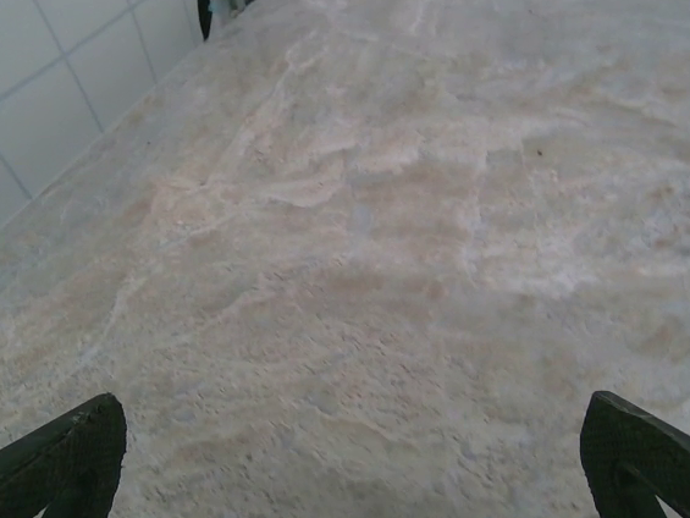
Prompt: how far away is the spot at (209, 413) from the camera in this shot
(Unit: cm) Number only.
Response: 15.8

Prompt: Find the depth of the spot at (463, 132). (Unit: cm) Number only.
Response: 26.0

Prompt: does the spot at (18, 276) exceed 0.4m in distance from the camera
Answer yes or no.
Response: no

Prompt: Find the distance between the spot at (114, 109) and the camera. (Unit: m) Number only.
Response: 0.377

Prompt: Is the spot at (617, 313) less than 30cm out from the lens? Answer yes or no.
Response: yes

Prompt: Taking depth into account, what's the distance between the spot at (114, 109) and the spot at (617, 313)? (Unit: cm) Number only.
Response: 37.5

